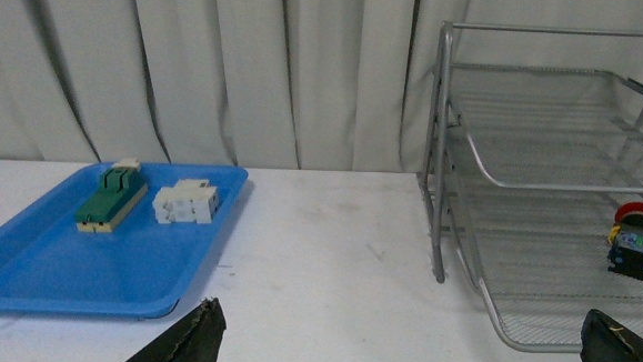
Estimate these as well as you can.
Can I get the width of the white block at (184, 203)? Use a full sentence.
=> The breadth of the white block at (184, 203) is about 8.7 centimeters.
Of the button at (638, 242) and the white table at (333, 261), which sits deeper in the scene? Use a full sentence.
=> Of the button at (638, 242) and the white table at (333, 261), the one farther from the camera is the white table.
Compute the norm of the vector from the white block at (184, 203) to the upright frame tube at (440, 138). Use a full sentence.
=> The white block at (184, 203) and the upright frame tube at (440, 138) sit about 35.2 centimeters from each other.
